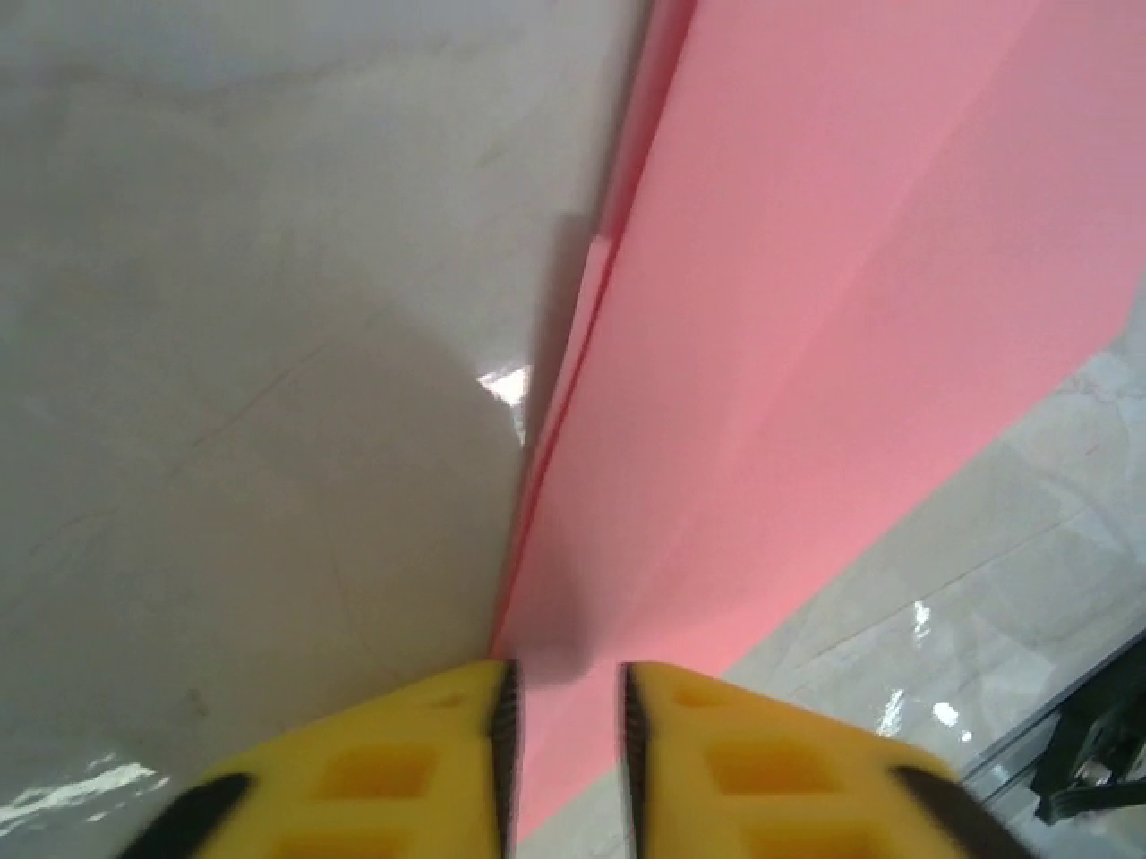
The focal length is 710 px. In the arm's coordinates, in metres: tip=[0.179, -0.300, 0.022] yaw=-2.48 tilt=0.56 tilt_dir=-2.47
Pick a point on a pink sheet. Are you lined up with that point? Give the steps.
Pink sheet: at (872, 224)
Spot straight below the gripper: (544, 668)
Error right in the picture ≈ 0.051 m
Error up in the picture ≈ 0.056 m
Picture right, in the arm's axes = (cos(yaw), sin(yaw)) = (cos(-2.48), sin(-2.48)) = (-0.789, -0.614)
Picture up, in the arm's axes = (-sin(yaw), cos(yaw)) = (0.614, -0.789)
Move = error right · picture right + error up · picture up = 0.051 · (-0.789, -0.614) + 0.056 · (0.614, -0.789) = (-0.006, -0.075) m
Goal = tip + move = (0.179, -0.300) + (-0.006, -0.075) = (0.173, -0.375) m
Length of the move = √((-0.006)² + (-0.075)²) = 0.075 m
Lined up (within 0.02 m)? 0.075 ≥ 0.02, so no
